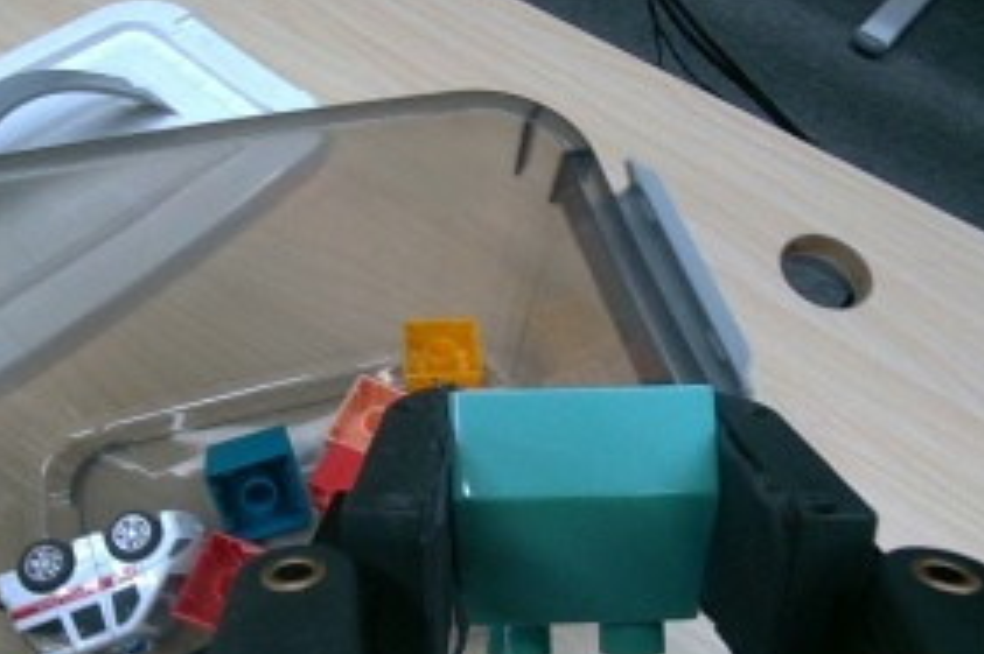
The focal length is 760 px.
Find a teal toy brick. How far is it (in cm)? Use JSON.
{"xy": [576, 505], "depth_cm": 8.8}
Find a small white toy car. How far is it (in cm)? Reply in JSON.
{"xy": [92, 571], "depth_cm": 24.7}
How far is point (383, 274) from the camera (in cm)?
30.5
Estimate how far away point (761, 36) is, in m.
1.533
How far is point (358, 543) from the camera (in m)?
0.073
